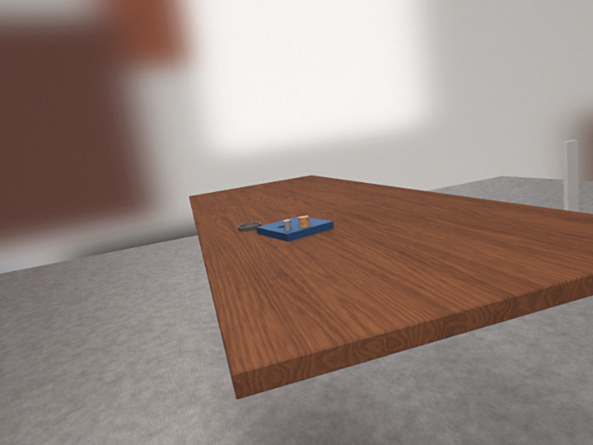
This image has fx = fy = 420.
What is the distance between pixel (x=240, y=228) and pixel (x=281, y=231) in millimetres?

193mm.

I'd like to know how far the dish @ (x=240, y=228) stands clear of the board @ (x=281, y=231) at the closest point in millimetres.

52mm.

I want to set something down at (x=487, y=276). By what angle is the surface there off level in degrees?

0 deg.

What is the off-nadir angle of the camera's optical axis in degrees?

79 deg.

